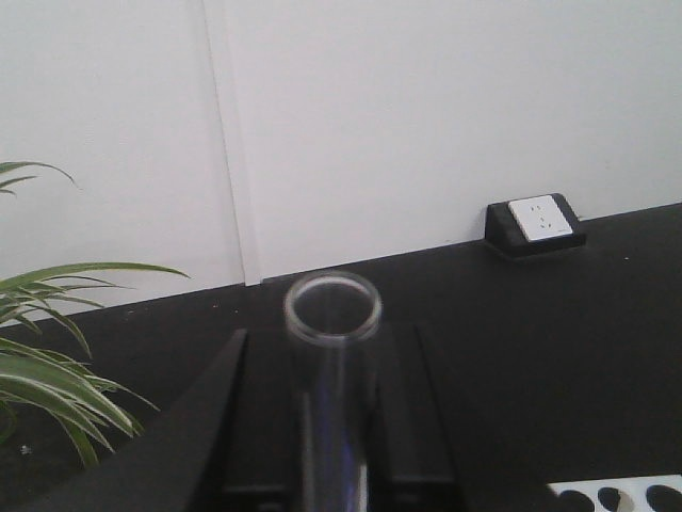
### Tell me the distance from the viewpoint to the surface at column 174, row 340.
About 72.5 centimetres.

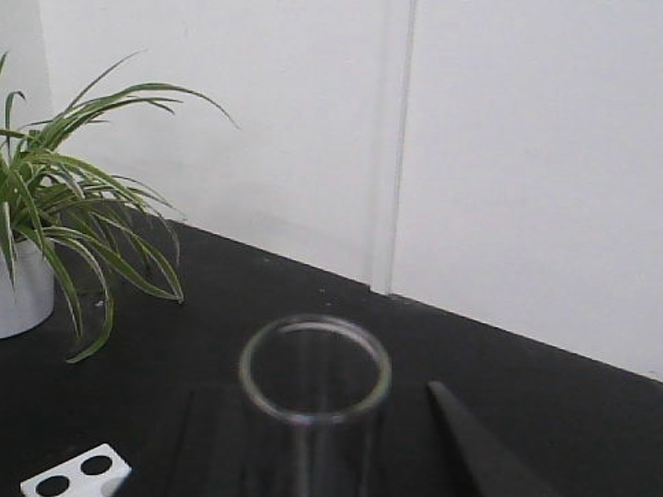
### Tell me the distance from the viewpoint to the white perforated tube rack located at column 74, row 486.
About 48.5 centimetres.

